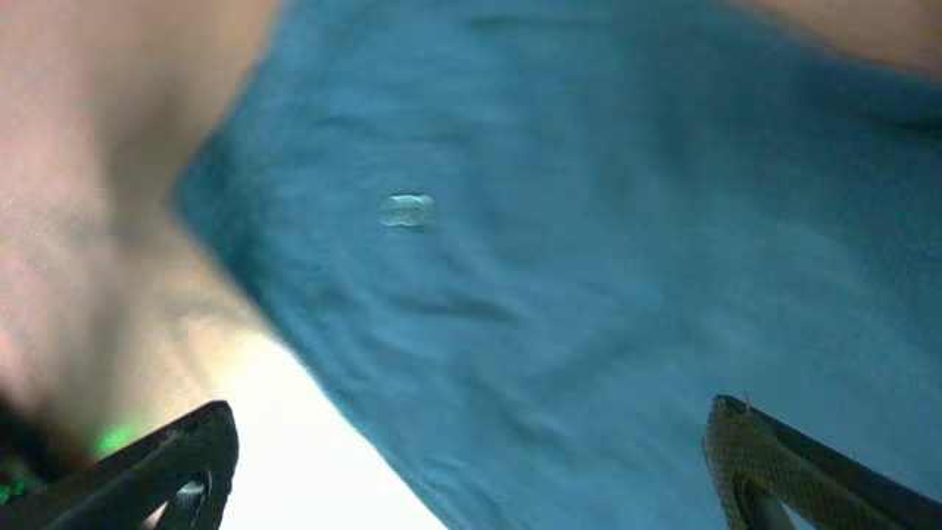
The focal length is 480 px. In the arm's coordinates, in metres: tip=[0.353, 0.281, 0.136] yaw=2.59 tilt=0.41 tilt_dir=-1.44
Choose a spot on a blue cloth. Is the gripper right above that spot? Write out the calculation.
Blue cloth: at (674, 252)
Spot straight below the gripper: (549, 301)
Gap right in the picture: about 0.056 m
Gap up in the picture: about 0.027 m
Picture right, in the arm's axes = (cos(yaw), sin(yaw)) = (cos(2.59), sin(2.59)) = (-0.852, 0.524)
Picture up, in the arm's axes = (-sin(yaw), cos(yaw)) = (-0.524, -0.852)
Move = gap right * picture right + gap up * picture up = 0.056 * (-0.852, 0.524) + 0.027 * (-0.524, -0.852) = (-0.062, 0.006) m
New position = tip + move = (0.353, 0.281) + (-0.062, 0.006) = (0.291, 0.287) m
Distance to move = sqrt((-0.062)^2 + 0.006^2) = 0.062 m
Lined up (within 0.02 m)? 0.062 >= 0.02, so no
